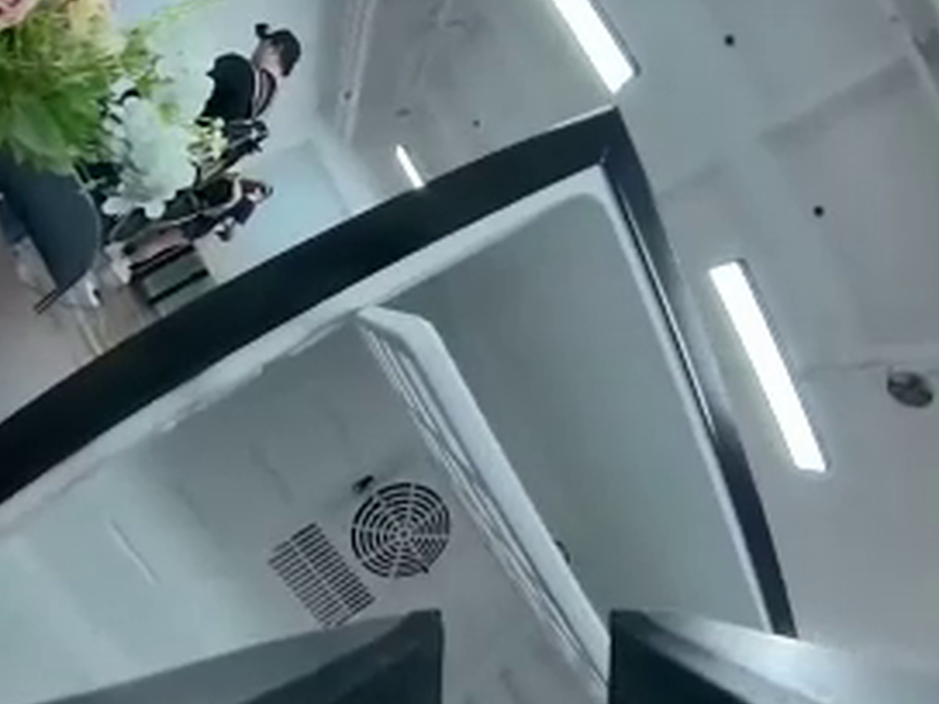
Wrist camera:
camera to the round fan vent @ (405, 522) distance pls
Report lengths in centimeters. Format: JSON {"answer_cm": 40.0}
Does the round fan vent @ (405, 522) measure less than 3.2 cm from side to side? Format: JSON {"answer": false}
